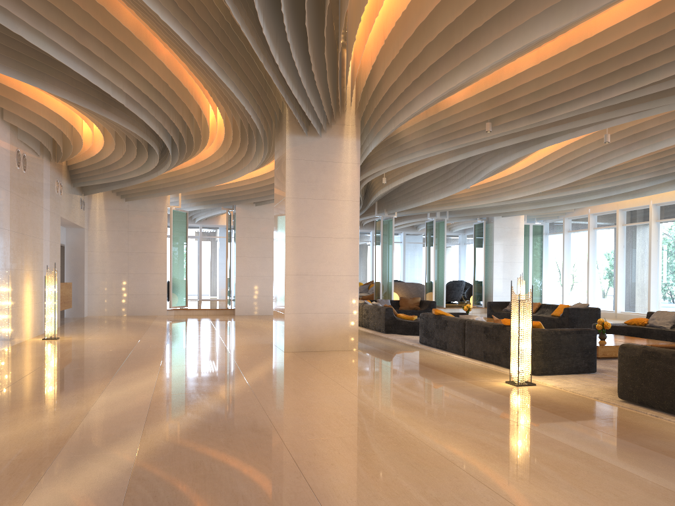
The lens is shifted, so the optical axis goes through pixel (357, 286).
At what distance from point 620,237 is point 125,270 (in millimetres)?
15551

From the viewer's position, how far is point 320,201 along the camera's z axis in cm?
960

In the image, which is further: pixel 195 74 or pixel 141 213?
pixel 141 213

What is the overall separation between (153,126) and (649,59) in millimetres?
6970

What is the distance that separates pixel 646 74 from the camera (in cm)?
683

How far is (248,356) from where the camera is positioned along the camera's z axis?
895 centimetres

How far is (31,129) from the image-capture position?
10.2 meters

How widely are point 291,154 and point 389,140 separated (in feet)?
8.78

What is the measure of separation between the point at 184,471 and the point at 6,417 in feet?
7.59

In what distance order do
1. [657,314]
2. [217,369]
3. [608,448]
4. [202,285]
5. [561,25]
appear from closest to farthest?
[608,448]
[561,25]
[217,369]
[657,314]
[202,285]

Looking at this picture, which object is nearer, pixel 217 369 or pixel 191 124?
pixel 217 369

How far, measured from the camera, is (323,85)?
8.38 m

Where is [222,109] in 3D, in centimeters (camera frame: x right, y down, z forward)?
(-231, -303, 996)

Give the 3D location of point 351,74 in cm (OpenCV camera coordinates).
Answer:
(-11, -351, 965)

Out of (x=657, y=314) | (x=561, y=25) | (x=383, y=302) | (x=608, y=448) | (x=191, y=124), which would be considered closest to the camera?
(x=608, y=448)

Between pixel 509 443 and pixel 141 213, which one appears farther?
pixel 141 213

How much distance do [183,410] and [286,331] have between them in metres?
4.24

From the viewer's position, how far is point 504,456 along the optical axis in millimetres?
3975

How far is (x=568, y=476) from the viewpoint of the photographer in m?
3.58

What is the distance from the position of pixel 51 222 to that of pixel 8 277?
3506 millimetres

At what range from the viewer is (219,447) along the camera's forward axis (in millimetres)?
4121

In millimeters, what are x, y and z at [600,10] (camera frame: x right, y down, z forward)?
(2372, -2693, 5703)

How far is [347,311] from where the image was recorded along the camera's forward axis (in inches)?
384
